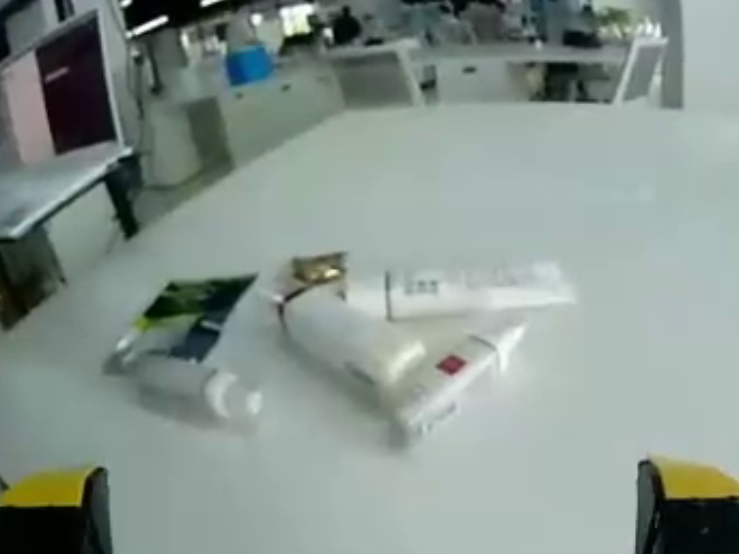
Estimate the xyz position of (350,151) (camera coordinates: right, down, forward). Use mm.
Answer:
(-38, -243, 864)

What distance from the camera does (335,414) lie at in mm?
298

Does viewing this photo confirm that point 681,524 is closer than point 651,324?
Yes

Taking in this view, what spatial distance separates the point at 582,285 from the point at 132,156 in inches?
25.62

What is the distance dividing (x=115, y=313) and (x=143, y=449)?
0.238m

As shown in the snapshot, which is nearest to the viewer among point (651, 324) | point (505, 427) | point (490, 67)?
point (505, 427)

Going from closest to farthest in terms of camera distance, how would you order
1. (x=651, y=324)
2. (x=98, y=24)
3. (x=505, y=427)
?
(x=505, y=427) < (x=651, y=324) < (x=98, y=24)

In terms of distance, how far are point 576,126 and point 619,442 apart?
2.523 feet

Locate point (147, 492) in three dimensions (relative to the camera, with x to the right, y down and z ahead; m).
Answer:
(-0.147, 0.143, 0.253)

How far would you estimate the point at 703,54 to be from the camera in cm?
187.0

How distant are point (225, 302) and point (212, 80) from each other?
3.166 metres

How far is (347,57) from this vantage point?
1.970 metres

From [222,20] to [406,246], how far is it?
5.798m

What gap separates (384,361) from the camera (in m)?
0.285

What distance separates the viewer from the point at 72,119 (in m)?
0.622

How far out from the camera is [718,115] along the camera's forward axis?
2.717ft

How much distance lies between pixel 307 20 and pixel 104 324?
577.4 cm

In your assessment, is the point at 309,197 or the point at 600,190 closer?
the point at 600,190

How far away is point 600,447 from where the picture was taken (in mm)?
233

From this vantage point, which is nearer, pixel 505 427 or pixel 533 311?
pixel 505 427

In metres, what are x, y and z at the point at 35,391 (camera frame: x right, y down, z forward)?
(-0.336, 0.116, 0.360)

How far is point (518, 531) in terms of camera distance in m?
0.201

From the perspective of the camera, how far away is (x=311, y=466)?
26.2 cm
